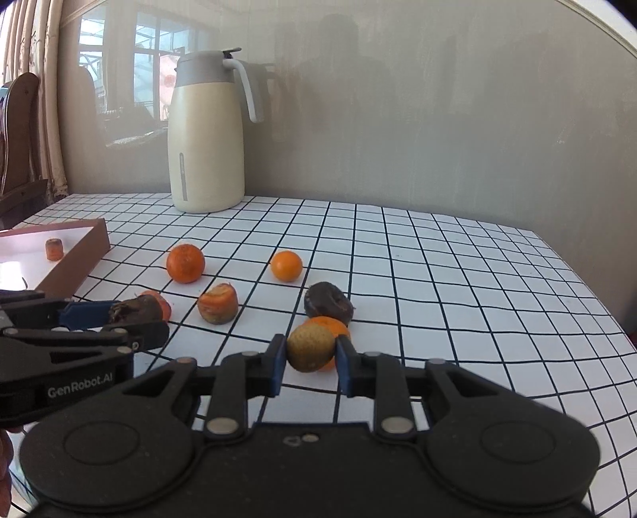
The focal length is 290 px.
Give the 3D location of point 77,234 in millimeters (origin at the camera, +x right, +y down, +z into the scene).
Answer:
(-333, -52, 326)

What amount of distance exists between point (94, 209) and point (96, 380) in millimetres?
565

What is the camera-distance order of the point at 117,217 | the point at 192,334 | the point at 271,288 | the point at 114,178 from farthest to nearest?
the point at 114,178
the point at 117,217
the point at 271,288
the point at 192,334

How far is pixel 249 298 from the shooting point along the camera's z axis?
0.276m

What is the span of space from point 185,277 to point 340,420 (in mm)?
201

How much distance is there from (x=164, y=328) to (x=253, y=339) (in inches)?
3.01

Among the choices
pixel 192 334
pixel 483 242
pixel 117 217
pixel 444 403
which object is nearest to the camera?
pixel 444 403

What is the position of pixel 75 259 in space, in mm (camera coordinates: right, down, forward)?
(-267, -14, 259)

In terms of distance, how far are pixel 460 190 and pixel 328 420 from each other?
0.484 m

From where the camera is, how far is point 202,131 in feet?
1.283

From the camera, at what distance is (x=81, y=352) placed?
0.092 metres

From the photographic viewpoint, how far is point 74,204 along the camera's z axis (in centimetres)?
52.2

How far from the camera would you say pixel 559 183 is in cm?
43.0

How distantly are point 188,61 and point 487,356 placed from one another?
0.528m

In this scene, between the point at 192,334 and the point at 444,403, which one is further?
the point at 192,334

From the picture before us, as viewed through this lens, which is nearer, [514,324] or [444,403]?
[444,403]

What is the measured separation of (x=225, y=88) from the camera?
1.244ft

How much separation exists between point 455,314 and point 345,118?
0.379m

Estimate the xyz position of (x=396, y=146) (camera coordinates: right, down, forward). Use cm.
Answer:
(15.1, -22.0, 47.6)

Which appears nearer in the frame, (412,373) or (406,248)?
(412,373)

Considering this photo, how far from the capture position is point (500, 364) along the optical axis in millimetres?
203

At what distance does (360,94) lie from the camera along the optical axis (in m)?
0.442

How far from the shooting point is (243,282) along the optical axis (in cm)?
29.6
